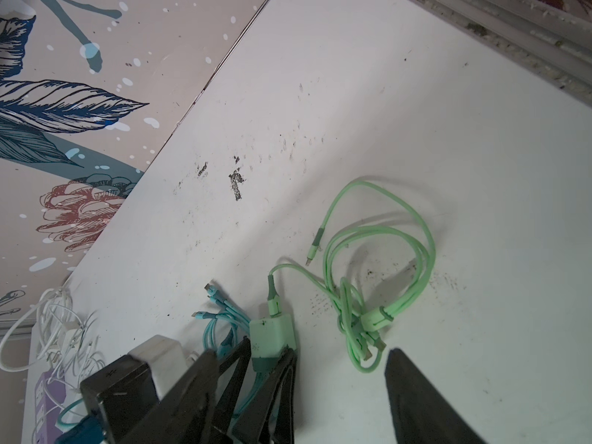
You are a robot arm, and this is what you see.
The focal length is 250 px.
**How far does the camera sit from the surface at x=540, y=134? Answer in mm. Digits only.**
174

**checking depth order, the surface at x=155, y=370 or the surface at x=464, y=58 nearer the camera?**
surface at x=155, y=370

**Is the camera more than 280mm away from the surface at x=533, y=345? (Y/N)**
N.

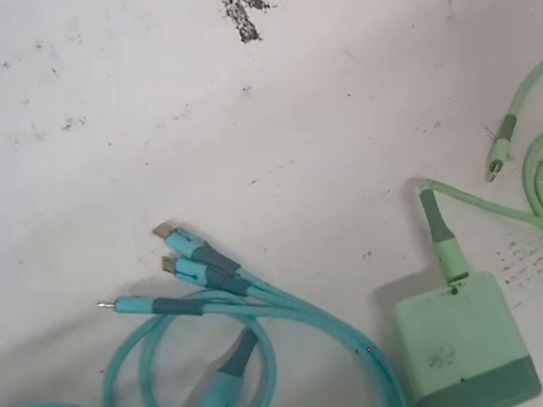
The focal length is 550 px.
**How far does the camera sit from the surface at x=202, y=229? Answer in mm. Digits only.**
255

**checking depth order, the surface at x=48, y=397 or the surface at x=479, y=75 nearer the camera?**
surface at x=48, y=397

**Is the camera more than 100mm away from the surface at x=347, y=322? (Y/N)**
Y.

